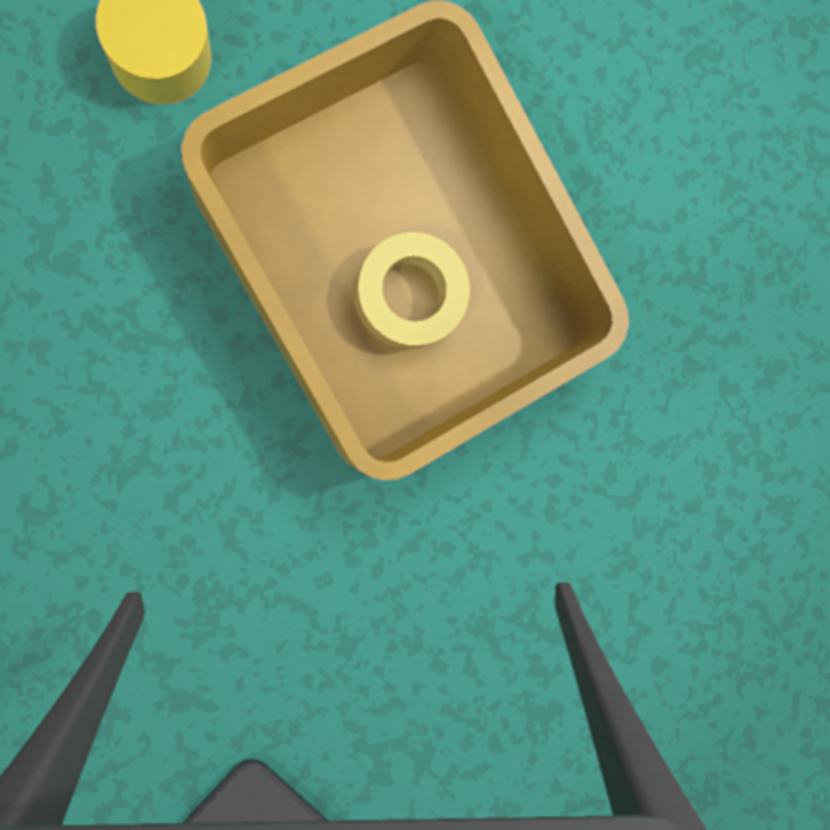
wrist view, how much up or down to line the jaws with the roll of tape at pixel (x=439, y=270)?
Up: 2.8 cm
wrist view, how much up or down to line the jaws with the tray at pixel (x=378, y=178)?
Up: 6.7 cm
wrist view, how much up or down to line the jaws with the cap at pixel (x=154, y=36)?
Up: 13.1 cm
wrist view, how much up or down to line the jaws with point (x=494, y=711)?
Down: 18.6 cm
In this wrist-cam shot, is the cap at pixel (x=154, y=36) on the left or the right side of the fingers?
Left
Which direction and how far sideways to align the fingertips with the tray at pixel (x=378, y=178)?
Right: 0.5 cm
What's the z-distance of the tray at pixel (x=378, y=178) from the camera?
About 39.8 cm
Determine the left-right offset of the roll of tape at pixel (x=439, y=270) from the fingertips.
Right: 3.5 cm
